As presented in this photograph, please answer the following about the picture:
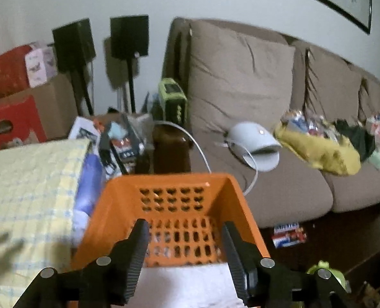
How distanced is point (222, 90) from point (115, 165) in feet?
1.712

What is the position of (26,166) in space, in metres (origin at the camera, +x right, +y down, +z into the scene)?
(-0.370, 0.018, 0.336)

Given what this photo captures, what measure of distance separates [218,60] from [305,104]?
569mm

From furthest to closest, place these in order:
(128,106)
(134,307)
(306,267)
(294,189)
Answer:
(128,106) > (306,267) > (294,189) > (134,307)

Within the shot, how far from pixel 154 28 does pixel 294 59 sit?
781 mm

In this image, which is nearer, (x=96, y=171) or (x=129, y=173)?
(x=96, y=171)

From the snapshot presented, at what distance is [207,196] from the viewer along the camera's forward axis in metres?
0.376

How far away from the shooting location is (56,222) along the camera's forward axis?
0.238 metres

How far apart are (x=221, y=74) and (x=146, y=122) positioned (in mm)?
378

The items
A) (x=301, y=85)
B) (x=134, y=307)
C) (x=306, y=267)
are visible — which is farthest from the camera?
(x=301, y=85)

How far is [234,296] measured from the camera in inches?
6.55

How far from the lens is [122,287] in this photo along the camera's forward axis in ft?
0.198

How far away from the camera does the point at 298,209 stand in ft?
1.895

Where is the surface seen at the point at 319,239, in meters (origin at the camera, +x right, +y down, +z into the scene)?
(0.716, 0.449, 0.837)

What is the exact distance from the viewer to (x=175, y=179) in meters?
0.364

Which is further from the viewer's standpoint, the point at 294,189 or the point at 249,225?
the point at 294,189

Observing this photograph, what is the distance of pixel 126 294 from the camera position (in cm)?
6.0

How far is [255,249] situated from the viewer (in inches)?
3.31

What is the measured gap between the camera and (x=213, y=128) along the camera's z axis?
824 millimetres

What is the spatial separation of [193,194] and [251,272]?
0.999 ft

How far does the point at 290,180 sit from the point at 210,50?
62.2 cm

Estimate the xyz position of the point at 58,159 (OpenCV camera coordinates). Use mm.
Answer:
(-281, 6, 357)

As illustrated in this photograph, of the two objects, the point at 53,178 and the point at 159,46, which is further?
the point at 159,46
